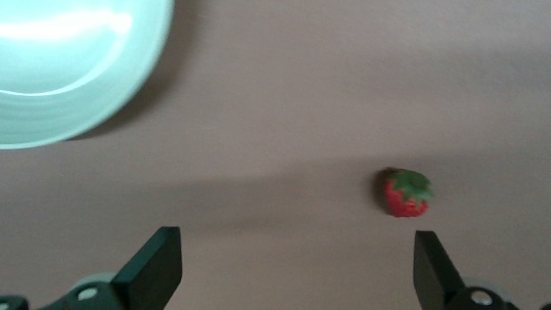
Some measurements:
Prompt: If the plate at pixel (x=54, y=6) were pushed to the right in the image, would it end up nearer the photo's centre?
Response: yes

Prompt: If the strawberry at pixel (x=405, y=192) were removed, would the number of items to the left of the gripper, from the camera's view, go down?
Response: no

